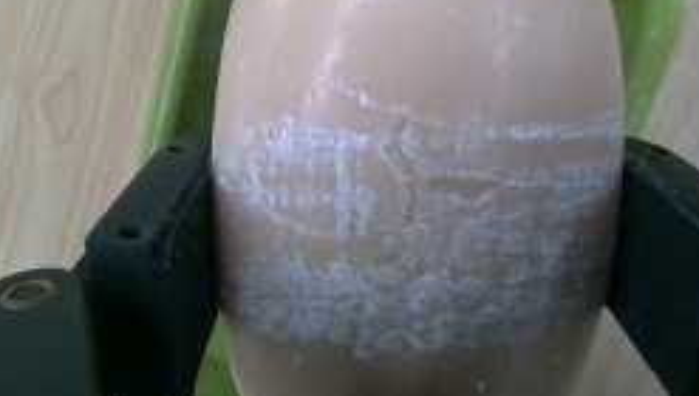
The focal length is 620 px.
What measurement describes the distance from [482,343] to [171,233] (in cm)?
3.7

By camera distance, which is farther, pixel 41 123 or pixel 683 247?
pixel 41 123

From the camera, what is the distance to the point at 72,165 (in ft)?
0.55

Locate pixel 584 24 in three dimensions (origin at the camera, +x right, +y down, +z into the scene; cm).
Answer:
(2.6, -1.9, 6.8)

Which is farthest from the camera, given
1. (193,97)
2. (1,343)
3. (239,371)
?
(193,97)

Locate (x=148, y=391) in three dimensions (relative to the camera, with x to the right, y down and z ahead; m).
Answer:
(-0.022, 0.021, 0.068)

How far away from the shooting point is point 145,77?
6.24 inches

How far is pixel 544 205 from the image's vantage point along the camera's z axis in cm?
6.8

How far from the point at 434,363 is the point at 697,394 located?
2.9 centimetres

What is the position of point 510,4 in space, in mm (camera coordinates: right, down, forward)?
(17, -20, 64)

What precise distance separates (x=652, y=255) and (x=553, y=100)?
2.4 cm

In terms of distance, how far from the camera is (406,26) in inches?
2.44

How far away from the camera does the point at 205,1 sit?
0.12 meters

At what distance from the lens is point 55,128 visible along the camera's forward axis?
0.17 m

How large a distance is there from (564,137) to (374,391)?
0.119ft

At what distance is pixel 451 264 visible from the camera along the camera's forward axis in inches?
2.65

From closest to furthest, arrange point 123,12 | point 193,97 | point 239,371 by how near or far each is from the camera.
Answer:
point 239,371 → point 193,97 → point 123,12

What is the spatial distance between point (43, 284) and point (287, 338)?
2.7 centimetres

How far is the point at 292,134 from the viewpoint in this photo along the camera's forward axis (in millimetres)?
65

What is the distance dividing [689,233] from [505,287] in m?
0.02

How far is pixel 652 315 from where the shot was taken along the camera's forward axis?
0.07 m

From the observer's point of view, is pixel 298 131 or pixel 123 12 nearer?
pixel 298 131

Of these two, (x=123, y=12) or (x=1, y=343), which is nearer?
(x=1, y=343)
